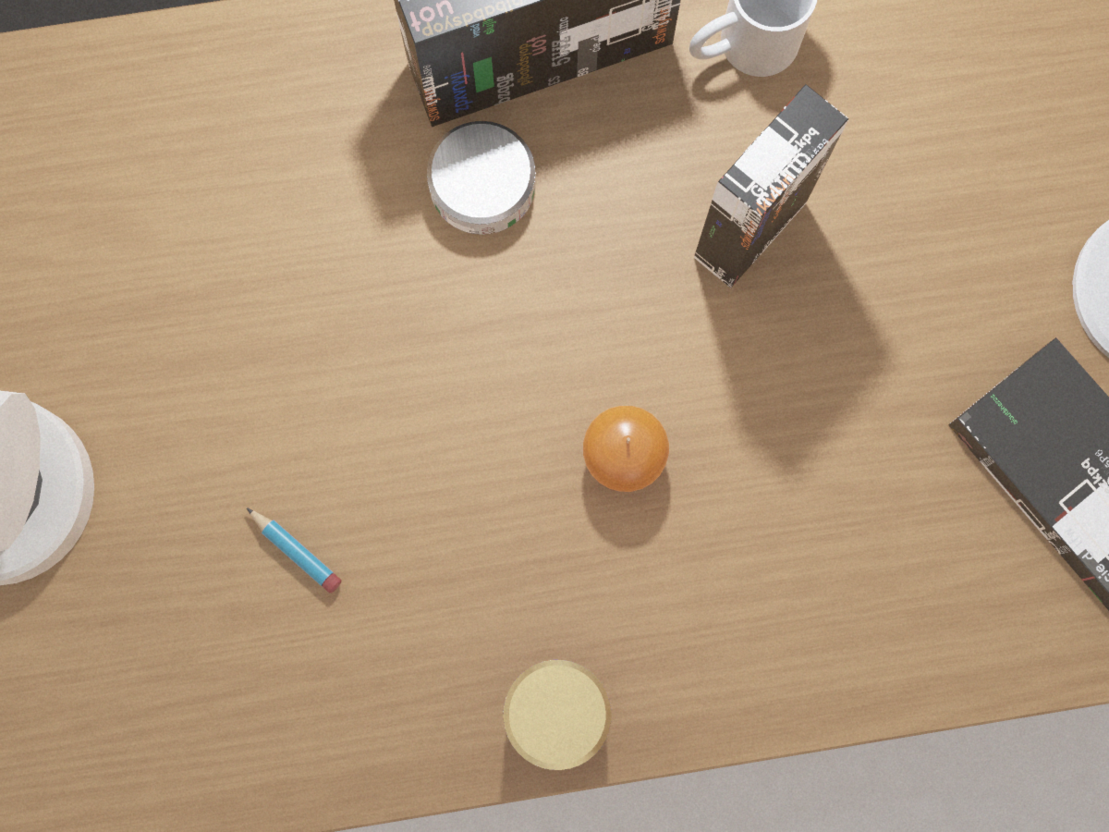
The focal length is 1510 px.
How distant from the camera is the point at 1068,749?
1994 millimetres

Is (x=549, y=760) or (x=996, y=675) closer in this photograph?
(x=549, y=760)

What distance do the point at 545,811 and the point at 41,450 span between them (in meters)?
1.04

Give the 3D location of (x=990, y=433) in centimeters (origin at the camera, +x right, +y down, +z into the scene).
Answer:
(33.1, 1.3, 114.9)

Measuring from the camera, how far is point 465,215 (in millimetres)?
1174

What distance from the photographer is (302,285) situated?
1199 mm

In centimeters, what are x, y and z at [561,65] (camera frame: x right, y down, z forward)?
(0.5, -27.8, 119.7)

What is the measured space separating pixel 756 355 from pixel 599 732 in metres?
0.34

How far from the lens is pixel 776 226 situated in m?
1.15

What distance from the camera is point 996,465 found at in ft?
3.76

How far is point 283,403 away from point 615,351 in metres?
0.26

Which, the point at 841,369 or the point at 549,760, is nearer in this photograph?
the point at 549,760

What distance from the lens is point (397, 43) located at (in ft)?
4.06

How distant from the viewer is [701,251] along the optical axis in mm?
1177

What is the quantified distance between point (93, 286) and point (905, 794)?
4.222 feet

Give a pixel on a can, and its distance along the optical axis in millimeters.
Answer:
[481,177], 1179 millimeters

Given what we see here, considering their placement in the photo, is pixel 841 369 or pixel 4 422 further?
pixel 841 369

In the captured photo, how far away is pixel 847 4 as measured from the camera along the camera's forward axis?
1245mm
